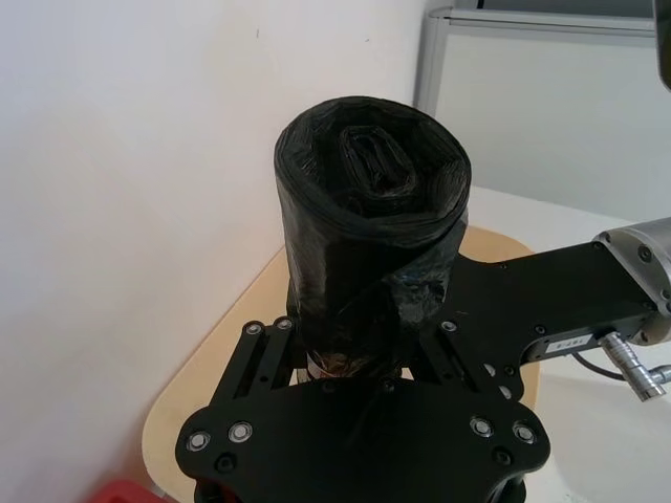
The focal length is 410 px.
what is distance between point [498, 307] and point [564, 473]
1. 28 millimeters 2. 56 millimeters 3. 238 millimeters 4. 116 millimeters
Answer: 3.
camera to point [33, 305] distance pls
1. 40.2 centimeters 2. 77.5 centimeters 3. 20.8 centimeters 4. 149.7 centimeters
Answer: 3.
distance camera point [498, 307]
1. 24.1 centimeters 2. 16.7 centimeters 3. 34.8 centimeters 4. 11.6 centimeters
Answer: 2.
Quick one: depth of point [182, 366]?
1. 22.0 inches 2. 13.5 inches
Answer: 2.
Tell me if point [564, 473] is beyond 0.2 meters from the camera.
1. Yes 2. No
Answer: 1.
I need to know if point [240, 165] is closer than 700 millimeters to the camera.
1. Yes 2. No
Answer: 1.
